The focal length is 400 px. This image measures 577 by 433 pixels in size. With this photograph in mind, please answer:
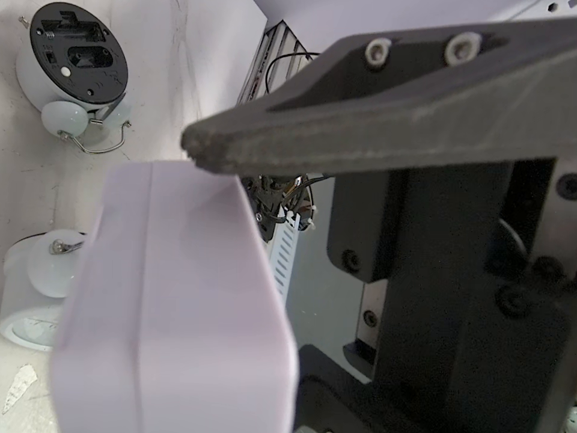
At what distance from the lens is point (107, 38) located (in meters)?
0.33

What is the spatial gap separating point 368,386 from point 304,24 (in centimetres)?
69.6

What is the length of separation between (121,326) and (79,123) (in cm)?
30.4

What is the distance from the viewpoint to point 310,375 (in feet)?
0.49

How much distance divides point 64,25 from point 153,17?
0.571ft

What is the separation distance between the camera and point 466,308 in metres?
0.12

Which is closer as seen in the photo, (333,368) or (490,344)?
(490,344)

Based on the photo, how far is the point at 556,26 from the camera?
0.09 meters

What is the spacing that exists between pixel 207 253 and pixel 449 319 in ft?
0.29

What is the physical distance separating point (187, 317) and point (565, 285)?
0.316 ft

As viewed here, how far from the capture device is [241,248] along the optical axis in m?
0.07

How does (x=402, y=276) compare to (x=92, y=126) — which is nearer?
(x=402, y=276)

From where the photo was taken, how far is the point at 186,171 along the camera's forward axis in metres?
0.09

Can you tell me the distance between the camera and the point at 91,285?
0.05m

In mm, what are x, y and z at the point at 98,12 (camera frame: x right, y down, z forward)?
(-198, -201, 388)

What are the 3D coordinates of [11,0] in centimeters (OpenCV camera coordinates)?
(-24.2, -17.9, 30.8)

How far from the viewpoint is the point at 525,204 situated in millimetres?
119

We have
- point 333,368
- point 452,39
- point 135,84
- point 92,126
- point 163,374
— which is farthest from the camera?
point 135,84

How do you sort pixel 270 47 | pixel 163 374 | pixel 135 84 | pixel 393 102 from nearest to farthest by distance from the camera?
1. pixel 163 374
2. pixel 393 102
3. pixel 135 84
4. pixel 270 47

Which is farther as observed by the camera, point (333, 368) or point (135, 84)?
point (135, 84)

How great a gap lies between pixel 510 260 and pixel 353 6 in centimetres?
68.4

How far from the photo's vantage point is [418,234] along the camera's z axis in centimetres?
13.3

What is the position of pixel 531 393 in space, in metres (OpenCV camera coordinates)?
(0.054, 0.039, 0.112)
